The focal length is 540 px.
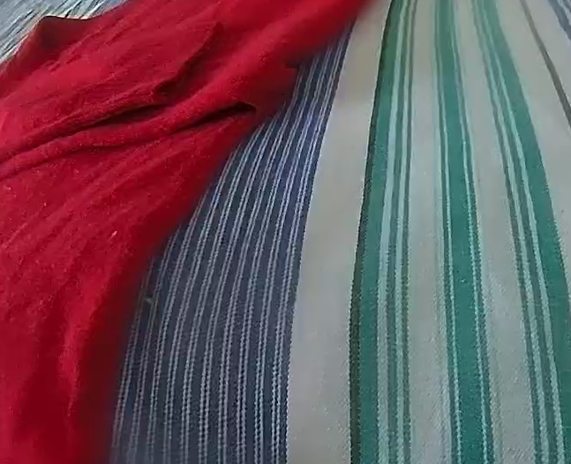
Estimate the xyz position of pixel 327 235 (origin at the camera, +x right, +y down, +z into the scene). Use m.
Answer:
(0.011, 0.001, 0.139)

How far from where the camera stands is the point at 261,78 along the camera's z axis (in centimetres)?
19.4

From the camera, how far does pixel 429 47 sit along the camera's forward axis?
0.202 metres

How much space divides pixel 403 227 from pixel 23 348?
0.104 meters

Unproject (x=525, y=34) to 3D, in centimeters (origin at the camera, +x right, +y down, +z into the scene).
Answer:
(8.9, -8.5, 19.6)

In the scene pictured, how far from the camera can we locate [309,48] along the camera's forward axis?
0.699ft

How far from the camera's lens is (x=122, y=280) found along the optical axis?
0.139 metres

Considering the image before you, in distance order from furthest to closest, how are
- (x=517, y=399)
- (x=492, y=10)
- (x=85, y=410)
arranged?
(x=492, y=10) > (x=85, y=410) > (x=517, y=399)

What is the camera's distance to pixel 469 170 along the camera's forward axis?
14.3 centimetres

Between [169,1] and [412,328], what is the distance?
300 millimetres

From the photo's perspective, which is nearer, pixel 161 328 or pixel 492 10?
pixel 161 328

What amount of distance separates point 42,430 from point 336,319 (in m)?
0.073

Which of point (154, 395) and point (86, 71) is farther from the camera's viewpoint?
point (86, 71)

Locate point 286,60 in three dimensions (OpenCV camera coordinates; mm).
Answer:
(-3, -67, 205)

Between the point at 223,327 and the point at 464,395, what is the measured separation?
57 millimetres

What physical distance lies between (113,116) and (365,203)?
12.5 cm

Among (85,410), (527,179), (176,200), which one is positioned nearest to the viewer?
(85,410)

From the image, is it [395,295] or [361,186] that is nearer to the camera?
[395,295]

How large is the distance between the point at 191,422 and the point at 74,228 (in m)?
0.081

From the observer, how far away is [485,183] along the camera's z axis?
137 mm

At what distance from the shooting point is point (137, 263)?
145 millimetres

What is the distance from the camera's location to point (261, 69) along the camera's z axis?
7.72 inches

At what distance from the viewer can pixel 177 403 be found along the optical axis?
4.53 inches
